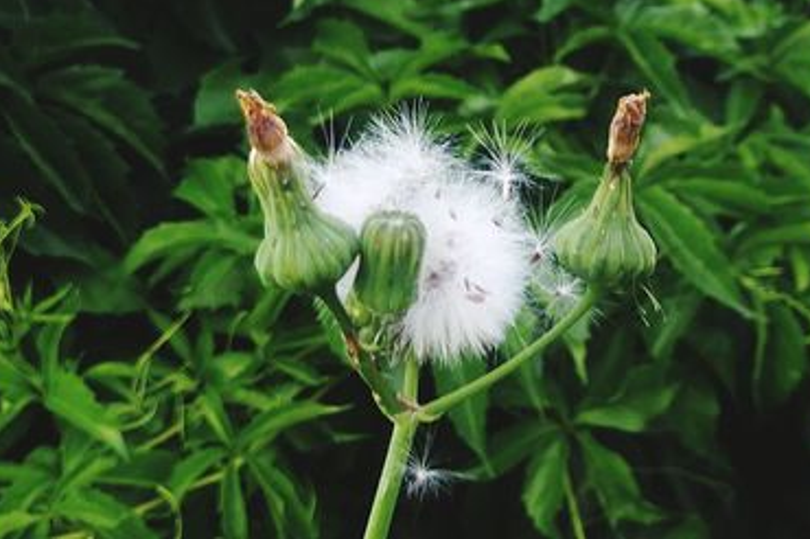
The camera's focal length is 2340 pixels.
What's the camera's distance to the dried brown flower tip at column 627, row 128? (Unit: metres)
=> 0.230 metres
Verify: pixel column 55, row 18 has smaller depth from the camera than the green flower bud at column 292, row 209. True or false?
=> false
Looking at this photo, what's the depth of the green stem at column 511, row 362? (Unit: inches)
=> 9.2 inches
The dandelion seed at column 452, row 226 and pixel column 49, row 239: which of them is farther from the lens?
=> pixel column 49, row 239
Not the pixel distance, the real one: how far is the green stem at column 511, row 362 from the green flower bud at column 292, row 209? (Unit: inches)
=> 1.0 inches
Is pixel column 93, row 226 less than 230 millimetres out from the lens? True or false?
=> false
